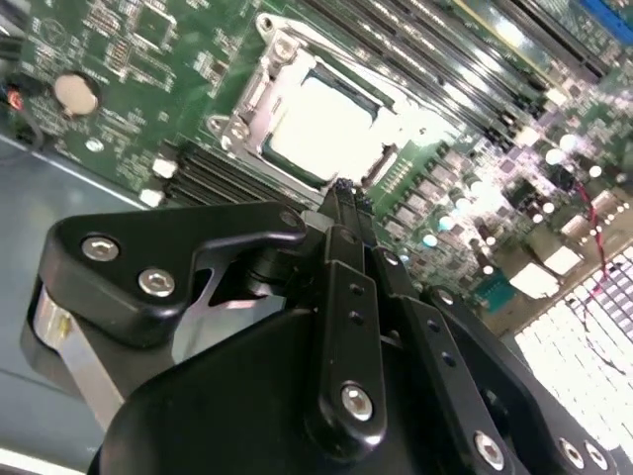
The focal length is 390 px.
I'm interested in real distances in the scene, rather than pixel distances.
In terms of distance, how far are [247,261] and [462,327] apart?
0.198 ft

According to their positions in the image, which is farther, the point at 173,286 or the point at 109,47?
the point at 109,47

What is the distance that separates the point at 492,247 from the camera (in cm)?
24.6

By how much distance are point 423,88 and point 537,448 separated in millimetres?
164

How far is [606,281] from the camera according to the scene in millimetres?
203

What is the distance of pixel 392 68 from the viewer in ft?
0.62

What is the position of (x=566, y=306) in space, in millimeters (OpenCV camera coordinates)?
(140, 40, 217)

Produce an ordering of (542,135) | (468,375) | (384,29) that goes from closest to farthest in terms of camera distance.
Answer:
(468,375)
(384,29)
(542,135)

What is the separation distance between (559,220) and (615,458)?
0.399ft

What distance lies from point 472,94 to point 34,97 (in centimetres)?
22.4

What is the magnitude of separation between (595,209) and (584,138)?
1.57 inches

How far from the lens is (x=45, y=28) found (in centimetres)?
18.4

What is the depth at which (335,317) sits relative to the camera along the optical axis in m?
0.08

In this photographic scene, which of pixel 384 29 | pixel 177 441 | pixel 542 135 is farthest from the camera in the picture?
pixel 542 135

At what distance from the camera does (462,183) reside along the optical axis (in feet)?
0.73

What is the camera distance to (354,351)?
2.85 inches

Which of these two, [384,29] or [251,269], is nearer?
[251,269]

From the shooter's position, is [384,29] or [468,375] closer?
[468,375]

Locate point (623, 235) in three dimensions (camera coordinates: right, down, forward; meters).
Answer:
(0.163, 0.000, 0.205)

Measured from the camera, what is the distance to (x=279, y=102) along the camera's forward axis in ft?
0.64

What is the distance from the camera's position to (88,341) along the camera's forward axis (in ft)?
0.22

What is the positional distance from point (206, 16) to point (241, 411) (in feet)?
0.59

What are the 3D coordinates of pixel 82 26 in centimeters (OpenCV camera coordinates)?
(-11.0, -9.9, 18.3)
